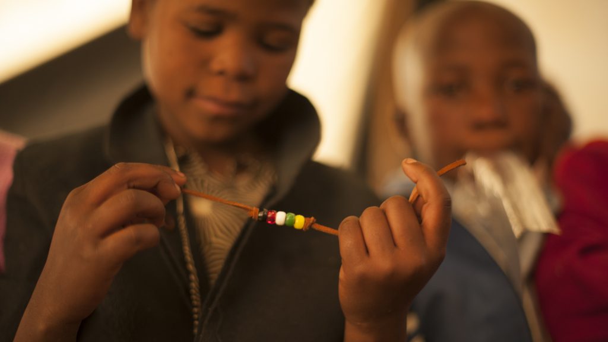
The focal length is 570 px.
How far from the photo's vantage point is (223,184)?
644 mm

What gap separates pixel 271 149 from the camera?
2.31 ft

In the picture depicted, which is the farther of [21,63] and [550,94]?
[550,94]

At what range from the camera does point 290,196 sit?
23.8 inches

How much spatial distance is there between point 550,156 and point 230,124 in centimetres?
66

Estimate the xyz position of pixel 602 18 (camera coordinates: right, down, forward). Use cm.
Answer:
(56, -28, 105)

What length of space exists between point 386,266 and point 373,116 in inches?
27.8

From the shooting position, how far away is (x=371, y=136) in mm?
1104

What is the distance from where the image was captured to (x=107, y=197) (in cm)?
44

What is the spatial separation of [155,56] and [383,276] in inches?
13.2

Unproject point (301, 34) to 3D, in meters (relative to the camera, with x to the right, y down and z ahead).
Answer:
(0.00, -0.15, 0.64)

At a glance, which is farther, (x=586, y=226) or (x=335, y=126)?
(x=335, y=126)

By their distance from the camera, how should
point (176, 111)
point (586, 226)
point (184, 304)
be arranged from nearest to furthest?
point (184, 304), point (176, 111), point (586, 226)

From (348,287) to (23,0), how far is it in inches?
18.8

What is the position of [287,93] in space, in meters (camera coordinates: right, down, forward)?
(-0.02, -0.09, 0.68)

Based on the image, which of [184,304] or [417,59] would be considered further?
[417,59]

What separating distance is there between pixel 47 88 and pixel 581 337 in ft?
2.26

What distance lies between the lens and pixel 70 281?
430mm

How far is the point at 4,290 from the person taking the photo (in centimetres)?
49

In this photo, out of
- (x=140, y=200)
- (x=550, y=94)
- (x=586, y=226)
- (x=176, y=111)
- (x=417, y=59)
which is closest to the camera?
(x=140, y=200)

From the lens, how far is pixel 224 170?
2.18 feet

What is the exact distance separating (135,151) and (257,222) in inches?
5.8

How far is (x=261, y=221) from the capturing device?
498 millimetres
